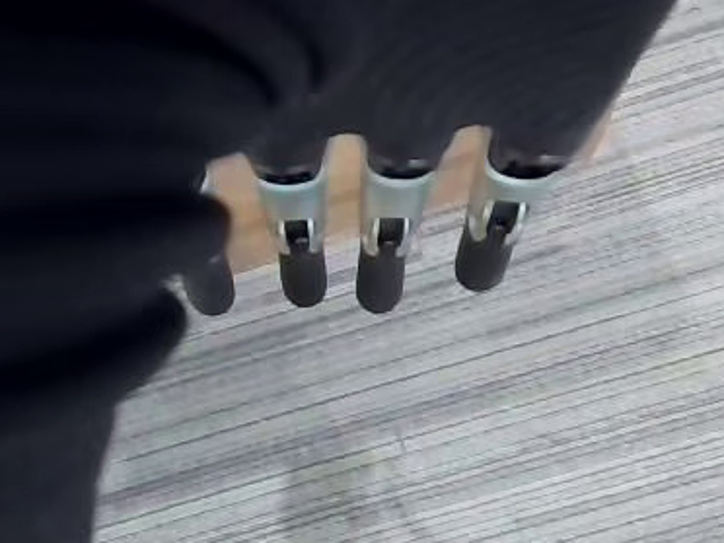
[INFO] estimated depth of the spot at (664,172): 71.6 centimeters.
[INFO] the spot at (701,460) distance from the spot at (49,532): 65.0 centimeters.
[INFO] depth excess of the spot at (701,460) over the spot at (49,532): 52.8 centimeters.
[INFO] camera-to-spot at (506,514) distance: 57.6 centimeters.
